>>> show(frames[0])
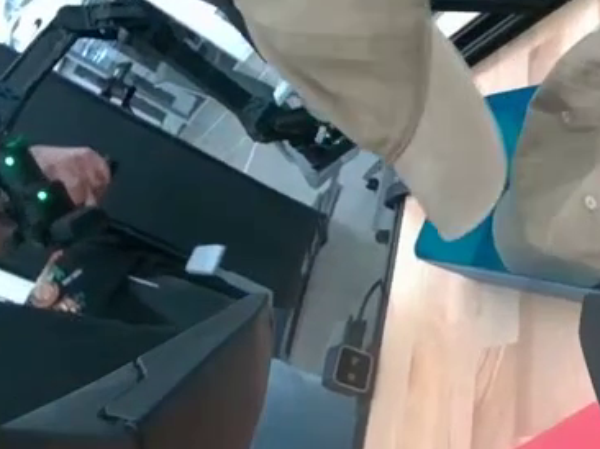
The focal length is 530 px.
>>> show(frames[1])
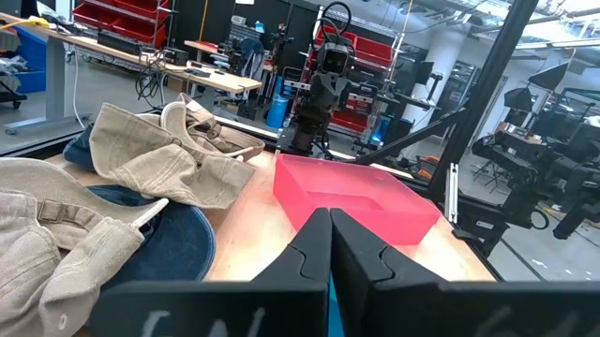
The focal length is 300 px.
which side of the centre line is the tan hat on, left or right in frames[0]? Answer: Right
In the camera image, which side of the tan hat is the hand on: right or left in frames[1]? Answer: Right
